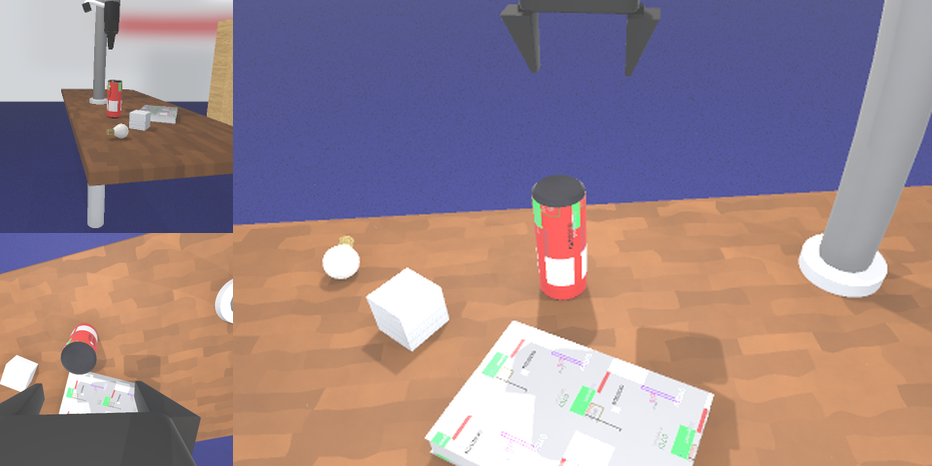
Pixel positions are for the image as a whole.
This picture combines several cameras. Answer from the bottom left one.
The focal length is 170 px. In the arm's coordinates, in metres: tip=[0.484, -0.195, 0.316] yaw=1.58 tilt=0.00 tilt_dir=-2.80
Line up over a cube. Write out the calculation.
Cube: pixel (18, 373)
Spot straight below the gripper: (94, 325)
Gap right in the image ~ -0.157 m
Gap up in the image ~ -0.083 m
Image right, in the arm's axes = (cos(yaw), sin(yaw)) = (cos(1.58), sin(1.58)) = (-0.009, 1.000)
Image up, in the arm's axes = (-sin(yaw), cos(yaw)) = (-1.000, -0.009)
Move = gap right * image right + gap up * image up = -0.157 * (-0.009, 1.000) + (-0.083) * (-1.000, -0.009) = (0.084, -0.156) m
Target = tip + move = (0.484, -0.195) + (0.084, -0.156) = (0.568, -0.351) m
Distance to move = sqrt(0.084**2 + (-0.156)**2) = 0.177 m
Lined up before moving (within 0.02 m)? 0.177 >= 0.02, so no
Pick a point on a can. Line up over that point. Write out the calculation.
Can: pixel (80, 350)
Spot straight below the gripper: (94, 325)
Gap right in the image ~ -0.018 m
Gap up in the image ~ -0.005 m
Image right, in the arm's axes = (cos(yaw), sin(yaw)) = (cos(1.58), sin(1.58)) = (-0.009, 1.000)
Image up, in the arm's axes = (-sin(yaw), cos(yaw)) = (-1.000, -0.009)
Move = gap right * image right + gap up * image up = -0.018 * (-0.009, 1.000) + (-0.005) * (-1.000, -0.009) = (0.005, -0.018) m
Target = tip + move = (0.484, -0.195) + (0.005, -0.018) = (0.489, -0.213) m
Distance to move = sqrt(0.005**2 + (-0.018)**2) = 0.019 m
Lined up before moving (within 0.02 m)? 0.019 < 0.02, so yes
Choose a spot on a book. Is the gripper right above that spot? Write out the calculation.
Book: pixel (97, 395)
Spot straight below the gripper: (94, 325)
Gap right in the image ~ 0.002 m
Gap up in the image ~ -0.159 m
Image right, in the arm's axes = (cos(yaw), sin(yaw)) = (cos(1.58), sin(1.58)) = (-0.009, 1.000)
Image up, in the arm's axes = (-sin(yaw), cos(yaw)) = (-1.000, -0.009)
Move = gap right * image right + gap up * image up = 0.002 * (-0.009, 1.000) + (-0.159) * (-1.000, -0.009) = (0.159, 0.003) m
Target = tip + move = (0.484, -0.195) + (0.159, 0.003) = (0.643, -0.192) m
Distance to move = sqrt(0.159**2 + 0.003**2) = 0.159 m
Lined up (within 0.02 m)? 0.159 >= 0.02, so no
